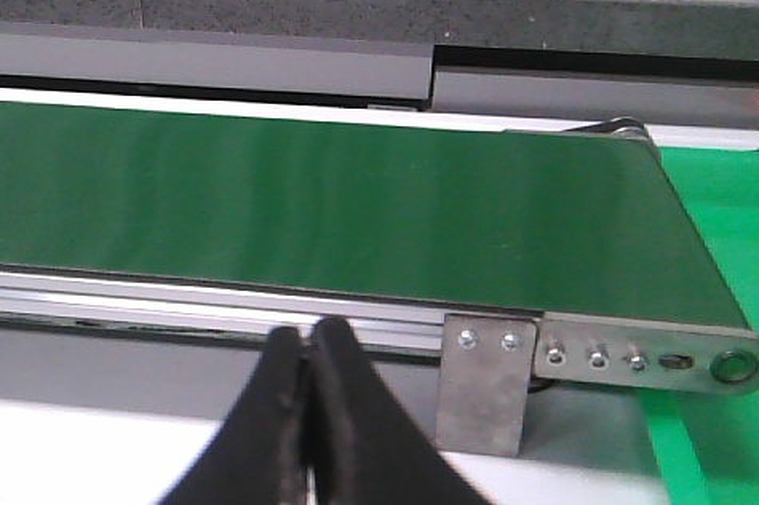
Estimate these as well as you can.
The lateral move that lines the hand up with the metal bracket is 6.6 cm to the right.
